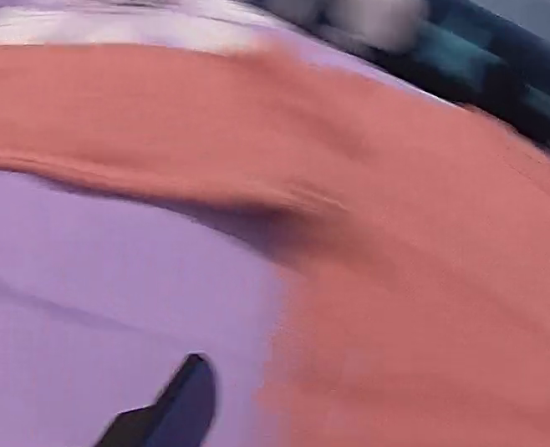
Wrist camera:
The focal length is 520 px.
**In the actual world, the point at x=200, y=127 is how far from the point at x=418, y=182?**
11.9 centimetres

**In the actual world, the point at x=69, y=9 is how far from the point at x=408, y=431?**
33.0 centimetres

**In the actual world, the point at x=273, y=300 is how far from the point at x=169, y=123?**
10.3 centimetres

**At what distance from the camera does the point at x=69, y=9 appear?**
Approximately 31.9 centimetres.

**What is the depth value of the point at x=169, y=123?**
Depth: 24.0 centimetres.

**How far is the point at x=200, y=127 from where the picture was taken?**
Around 24.3 centimetres.

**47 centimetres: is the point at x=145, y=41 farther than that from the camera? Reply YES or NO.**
NO.

